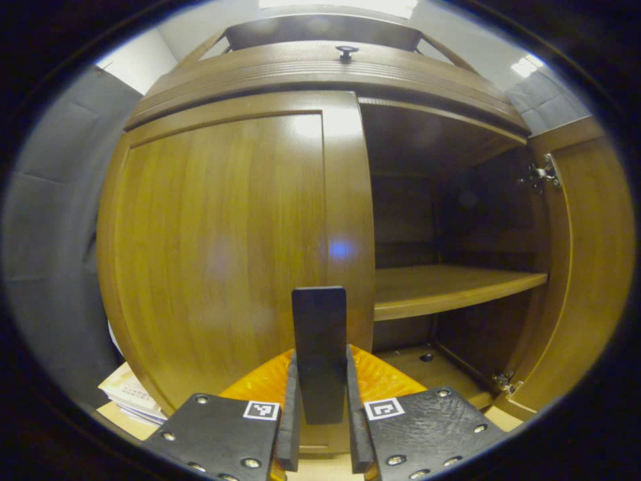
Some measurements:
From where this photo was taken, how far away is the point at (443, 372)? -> roughly 12.7 in
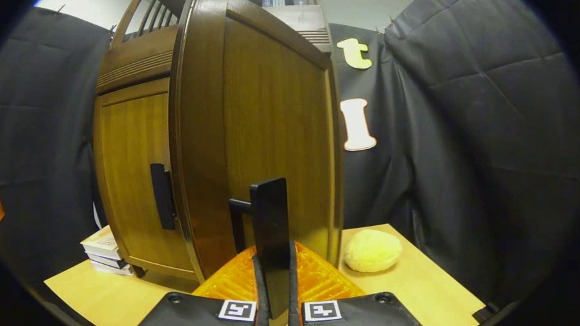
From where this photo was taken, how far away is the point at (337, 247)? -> roughly 15.6 in
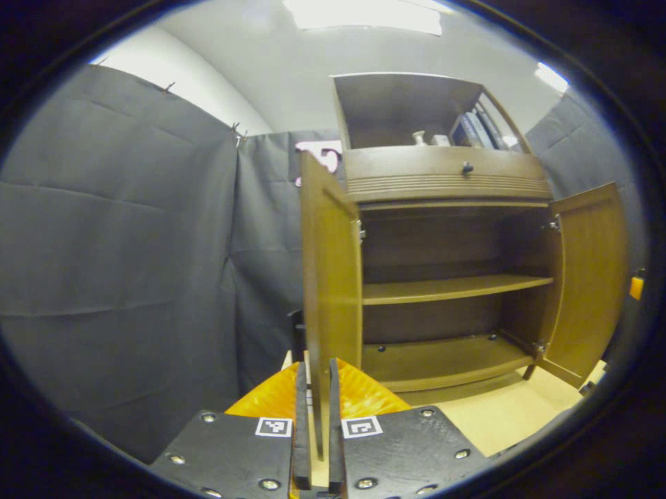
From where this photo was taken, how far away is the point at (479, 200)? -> roughly 17.8 in
